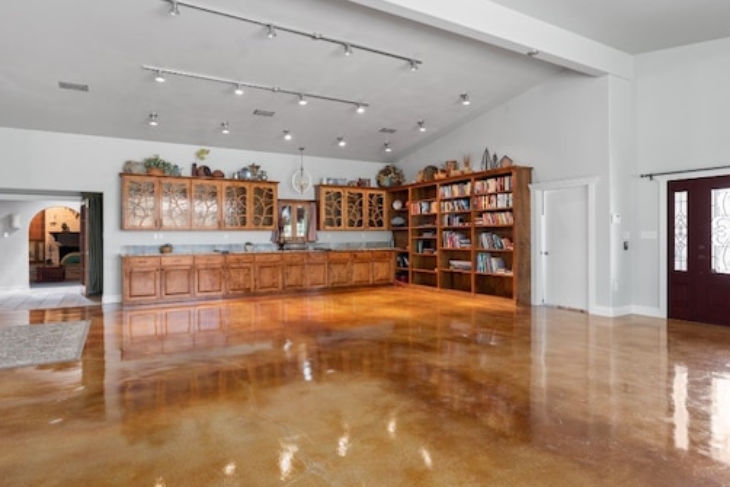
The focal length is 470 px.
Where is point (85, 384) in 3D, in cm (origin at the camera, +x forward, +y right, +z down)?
(377, -229, 115)

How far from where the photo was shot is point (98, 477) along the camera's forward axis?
234cm

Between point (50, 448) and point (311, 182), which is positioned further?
point (311, 182)

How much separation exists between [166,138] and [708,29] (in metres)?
8.32

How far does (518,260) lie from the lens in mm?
7914

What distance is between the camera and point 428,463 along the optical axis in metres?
2.53

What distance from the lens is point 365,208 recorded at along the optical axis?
1061cm

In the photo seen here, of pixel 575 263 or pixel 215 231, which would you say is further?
pixel 215 231

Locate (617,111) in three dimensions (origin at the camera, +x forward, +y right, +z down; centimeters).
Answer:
(691, 368, -194)

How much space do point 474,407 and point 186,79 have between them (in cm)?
564

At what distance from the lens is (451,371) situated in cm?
416

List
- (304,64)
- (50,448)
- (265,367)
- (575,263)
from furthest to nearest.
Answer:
(575,263)
(304,64)
(265,367)
(50,448)

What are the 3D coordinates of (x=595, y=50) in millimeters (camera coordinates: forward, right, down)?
(6489, 3164, -2665)

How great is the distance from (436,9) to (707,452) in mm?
4355

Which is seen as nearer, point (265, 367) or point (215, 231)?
point (265, 367)

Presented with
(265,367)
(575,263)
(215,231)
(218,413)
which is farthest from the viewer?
(215,231)

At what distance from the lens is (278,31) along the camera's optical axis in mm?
5481

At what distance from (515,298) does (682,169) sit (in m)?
3.00

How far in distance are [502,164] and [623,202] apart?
202cm

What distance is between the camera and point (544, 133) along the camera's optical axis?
25.5 feet

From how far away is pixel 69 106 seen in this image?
22.6 ft

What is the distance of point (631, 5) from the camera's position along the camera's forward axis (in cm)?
533

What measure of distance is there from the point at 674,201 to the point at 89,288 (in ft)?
34.8
